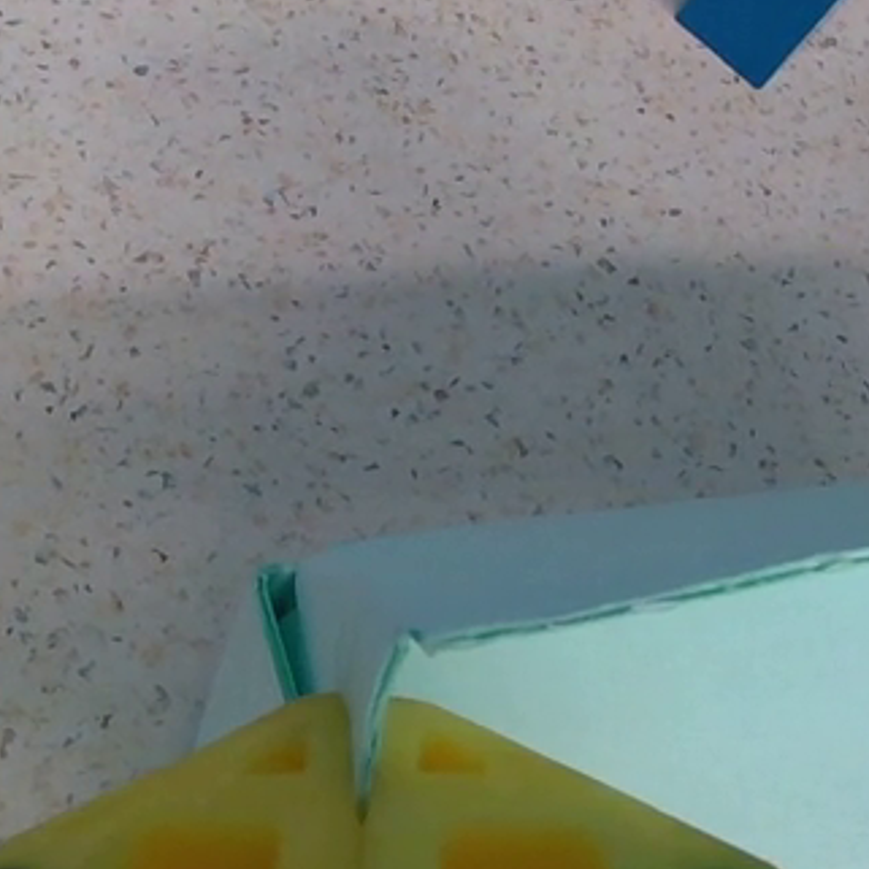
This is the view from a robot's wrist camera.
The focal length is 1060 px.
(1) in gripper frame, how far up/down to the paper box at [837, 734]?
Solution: 2.2 centimetres down
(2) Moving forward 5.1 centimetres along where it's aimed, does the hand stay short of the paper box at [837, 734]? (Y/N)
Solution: N
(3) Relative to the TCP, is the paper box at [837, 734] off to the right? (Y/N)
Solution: Y
